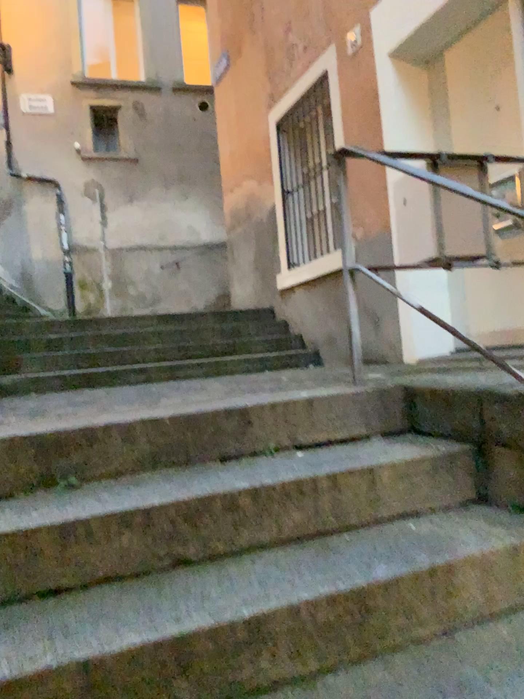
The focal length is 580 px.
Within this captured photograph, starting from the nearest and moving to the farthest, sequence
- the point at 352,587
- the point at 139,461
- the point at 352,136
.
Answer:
1. the point at 352,587
2. the point at 139,461
3. the point at 352,136

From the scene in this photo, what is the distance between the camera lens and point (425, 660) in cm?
127

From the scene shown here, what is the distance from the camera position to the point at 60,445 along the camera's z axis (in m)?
1.62

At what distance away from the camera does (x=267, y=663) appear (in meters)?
1.16

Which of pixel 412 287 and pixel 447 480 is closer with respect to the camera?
pixel 447 480

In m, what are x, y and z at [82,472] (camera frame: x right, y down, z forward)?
(-0.50, 0.37, 1.64)

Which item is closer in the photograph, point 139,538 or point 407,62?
point 139,538

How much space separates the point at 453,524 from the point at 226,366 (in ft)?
10.7

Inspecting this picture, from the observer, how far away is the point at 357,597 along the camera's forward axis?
1252mm

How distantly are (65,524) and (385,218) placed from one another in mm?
3538

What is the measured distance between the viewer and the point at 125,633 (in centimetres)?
111

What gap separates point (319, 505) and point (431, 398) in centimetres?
64

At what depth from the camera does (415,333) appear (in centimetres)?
367

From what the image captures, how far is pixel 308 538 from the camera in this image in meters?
1.56

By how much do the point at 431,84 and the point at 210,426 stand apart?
319 centimetres

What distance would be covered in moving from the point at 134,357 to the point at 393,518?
3.49 m

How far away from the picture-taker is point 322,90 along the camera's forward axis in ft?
15.6

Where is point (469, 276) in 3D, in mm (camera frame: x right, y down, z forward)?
(1311, -415, 3648)

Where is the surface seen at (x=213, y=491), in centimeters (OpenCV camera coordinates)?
(-13, 40, 154)

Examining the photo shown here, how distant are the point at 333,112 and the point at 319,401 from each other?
3.29 metres

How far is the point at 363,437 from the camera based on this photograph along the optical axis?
1994mm

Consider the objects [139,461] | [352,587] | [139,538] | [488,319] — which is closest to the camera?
[352,587]
